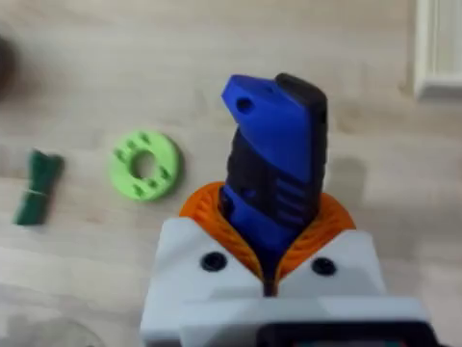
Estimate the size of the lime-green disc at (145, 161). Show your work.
Actual size ≈ 8.6 cm
Opposite edges: (145, 131), (145, 200)
Apparent size = 200 - 131 = 69 px
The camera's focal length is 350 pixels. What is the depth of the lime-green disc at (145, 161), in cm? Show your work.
Distance = focal length * actual size / apparent size = 350 * 8.6 / 69 = 43.6 cm
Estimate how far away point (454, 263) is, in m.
0.383
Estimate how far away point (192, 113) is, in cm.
45.6
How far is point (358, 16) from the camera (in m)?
0.440
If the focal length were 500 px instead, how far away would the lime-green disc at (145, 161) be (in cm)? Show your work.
Distance = focal length * actual size / apparent size = 500 * 8.6 / 69 = 62.3 cm
